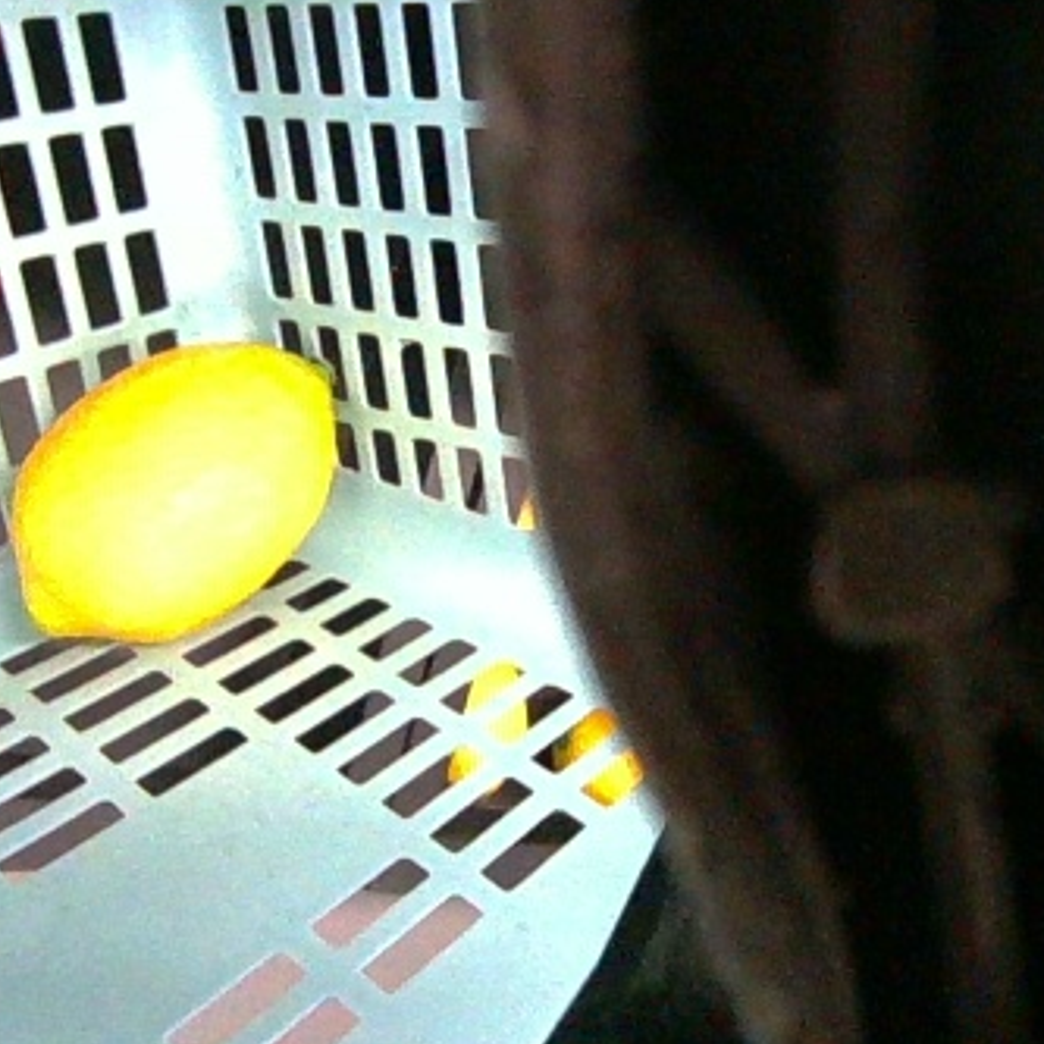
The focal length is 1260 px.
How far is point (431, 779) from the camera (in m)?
0.257
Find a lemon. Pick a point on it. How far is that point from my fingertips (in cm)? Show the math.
Where the fingertips would meet: pixel (811, 684), depth ≈ 10.2 cm
Lemon: pixel (161, 500), depth ≈ 28.4 cm
Ahead = object depth - fingertip depth = 28.4 - 10.2 = 18.2 cm
Right of the fingertips ≈ -13.2 cm
Down from the fingertips ≈ -0.3 cm
Distance = √(ahead² + right² + down²) = √(18.2² + (-13.2)² + (-0.3)²) = 22.5 cm
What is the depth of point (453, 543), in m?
0.315
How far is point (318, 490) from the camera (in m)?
0.315
